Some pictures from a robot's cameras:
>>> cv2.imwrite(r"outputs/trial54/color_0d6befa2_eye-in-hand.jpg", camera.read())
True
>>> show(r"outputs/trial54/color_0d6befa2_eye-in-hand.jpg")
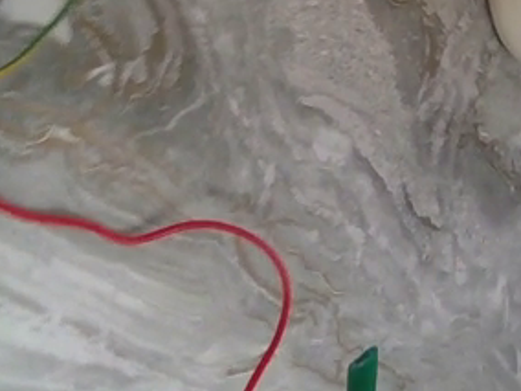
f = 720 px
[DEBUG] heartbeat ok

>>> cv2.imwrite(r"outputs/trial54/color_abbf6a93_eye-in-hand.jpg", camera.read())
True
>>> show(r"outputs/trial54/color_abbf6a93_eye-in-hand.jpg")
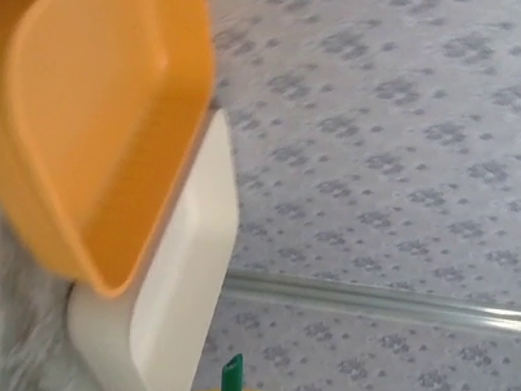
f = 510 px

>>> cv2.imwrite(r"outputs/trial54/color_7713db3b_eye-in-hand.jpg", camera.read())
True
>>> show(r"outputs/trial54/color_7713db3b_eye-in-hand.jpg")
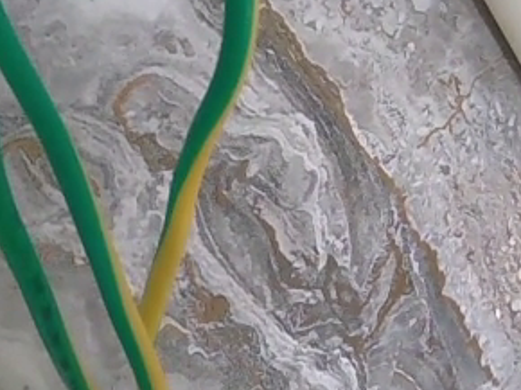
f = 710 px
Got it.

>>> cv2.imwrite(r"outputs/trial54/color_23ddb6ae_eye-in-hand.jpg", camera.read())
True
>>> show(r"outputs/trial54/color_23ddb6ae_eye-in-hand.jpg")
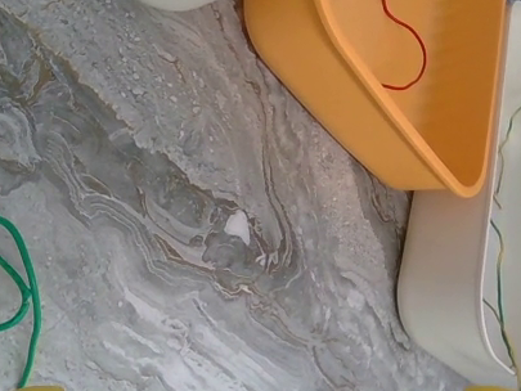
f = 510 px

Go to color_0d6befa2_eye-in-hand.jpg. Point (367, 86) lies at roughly 312 mm from the camera.
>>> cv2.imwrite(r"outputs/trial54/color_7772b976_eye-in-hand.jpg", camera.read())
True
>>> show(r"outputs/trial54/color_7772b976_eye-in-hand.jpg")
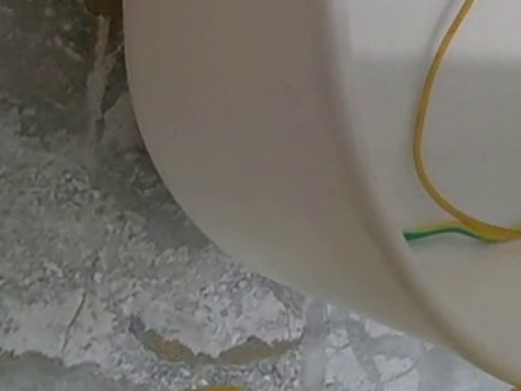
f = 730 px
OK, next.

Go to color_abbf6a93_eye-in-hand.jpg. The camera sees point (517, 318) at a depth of 880 mm.
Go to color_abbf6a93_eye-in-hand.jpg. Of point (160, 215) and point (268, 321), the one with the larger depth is point (268, 321).
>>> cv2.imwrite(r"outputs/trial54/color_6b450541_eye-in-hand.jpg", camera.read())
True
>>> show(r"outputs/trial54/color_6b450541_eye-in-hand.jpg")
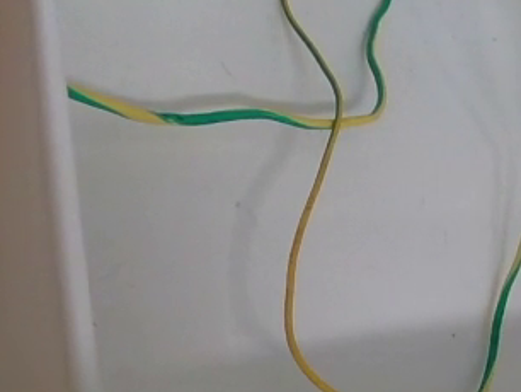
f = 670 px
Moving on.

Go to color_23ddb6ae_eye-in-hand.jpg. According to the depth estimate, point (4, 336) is 198 mm from the camera.
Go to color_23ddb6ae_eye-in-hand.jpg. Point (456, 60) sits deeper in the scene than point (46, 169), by 265 mm.
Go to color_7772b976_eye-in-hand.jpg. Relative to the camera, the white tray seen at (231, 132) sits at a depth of 102 mm.
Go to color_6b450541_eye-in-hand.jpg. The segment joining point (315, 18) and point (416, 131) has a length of 51 mm.
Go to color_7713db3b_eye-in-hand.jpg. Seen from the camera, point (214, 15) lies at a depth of 121 mm.
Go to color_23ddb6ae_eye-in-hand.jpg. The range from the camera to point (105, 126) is 244 mm.
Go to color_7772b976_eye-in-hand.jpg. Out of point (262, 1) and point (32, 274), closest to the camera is point (262, 1).
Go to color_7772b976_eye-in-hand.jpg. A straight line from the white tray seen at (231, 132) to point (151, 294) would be 54 mm long.
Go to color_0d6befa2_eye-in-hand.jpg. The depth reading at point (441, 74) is 350 mm.
